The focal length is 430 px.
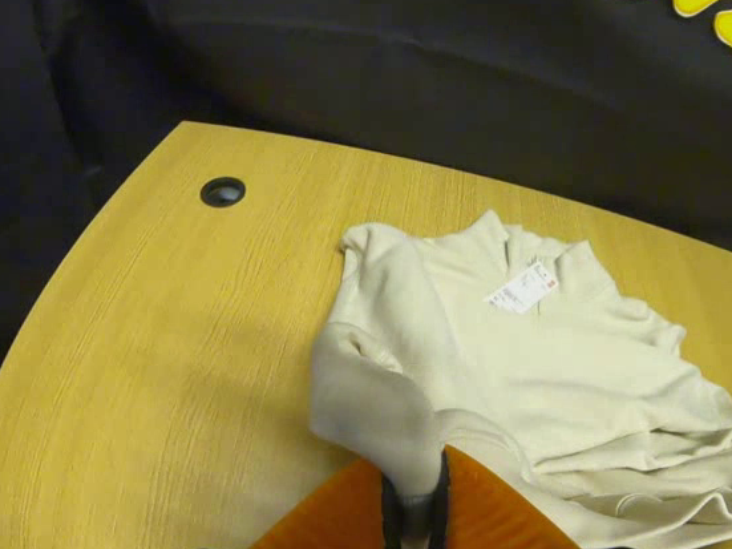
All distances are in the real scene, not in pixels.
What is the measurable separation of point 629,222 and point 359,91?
0.42 metres

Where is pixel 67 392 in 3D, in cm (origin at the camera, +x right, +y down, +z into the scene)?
(-26.1, 11.1, 28.5)

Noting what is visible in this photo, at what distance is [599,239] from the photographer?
488 millimetres

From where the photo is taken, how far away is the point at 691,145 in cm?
39.3

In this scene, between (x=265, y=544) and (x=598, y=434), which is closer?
(x=265, y=544)

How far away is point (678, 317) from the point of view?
419 mm

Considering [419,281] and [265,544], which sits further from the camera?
[419,281]

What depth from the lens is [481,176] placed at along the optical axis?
531mm

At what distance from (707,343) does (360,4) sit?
0.60 metres

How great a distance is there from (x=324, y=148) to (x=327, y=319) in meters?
0.29

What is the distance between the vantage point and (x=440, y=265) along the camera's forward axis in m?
0.43

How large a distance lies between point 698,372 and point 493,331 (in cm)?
24.3

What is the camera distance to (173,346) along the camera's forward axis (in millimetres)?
334

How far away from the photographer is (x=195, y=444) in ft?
0.93

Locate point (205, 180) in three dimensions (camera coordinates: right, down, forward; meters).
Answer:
(-0.196, -0.127, 0.475)

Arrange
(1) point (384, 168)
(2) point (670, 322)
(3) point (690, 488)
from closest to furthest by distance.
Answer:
(3) point (690, 488) < (2) point (670, 322) < (1) point (384, 168)

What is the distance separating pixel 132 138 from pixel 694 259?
87.5cm

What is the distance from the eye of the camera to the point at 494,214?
19.13 inches

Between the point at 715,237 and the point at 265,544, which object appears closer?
the point at 265,544

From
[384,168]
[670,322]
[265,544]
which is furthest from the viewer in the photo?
[384,168]

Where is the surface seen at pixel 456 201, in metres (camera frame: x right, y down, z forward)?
(0.108, -0.101, 0.498)

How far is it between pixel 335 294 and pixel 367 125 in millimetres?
250

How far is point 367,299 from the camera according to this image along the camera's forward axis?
0.38m
